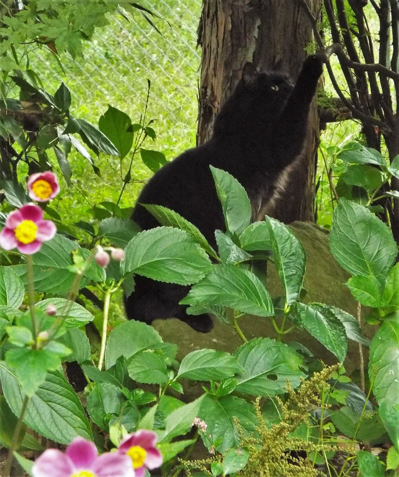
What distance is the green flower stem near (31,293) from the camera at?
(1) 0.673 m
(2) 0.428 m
(1)
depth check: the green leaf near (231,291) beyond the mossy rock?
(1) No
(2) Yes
(1)
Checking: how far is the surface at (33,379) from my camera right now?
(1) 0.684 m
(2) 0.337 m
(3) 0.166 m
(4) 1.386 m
(1)
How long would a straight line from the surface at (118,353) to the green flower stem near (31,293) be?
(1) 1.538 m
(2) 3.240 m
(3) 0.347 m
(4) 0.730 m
(3)
